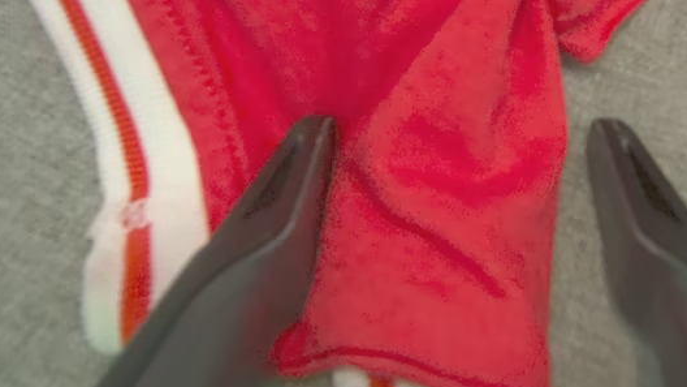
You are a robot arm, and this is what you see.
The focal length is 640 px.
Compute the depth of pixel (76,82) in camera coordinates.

115mm

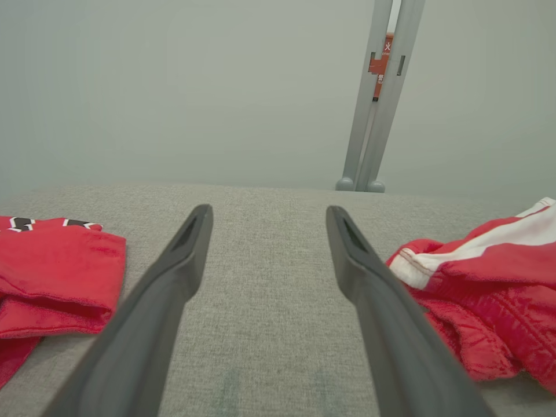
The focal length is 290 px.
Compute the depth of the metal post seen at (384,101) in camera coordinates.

555mm

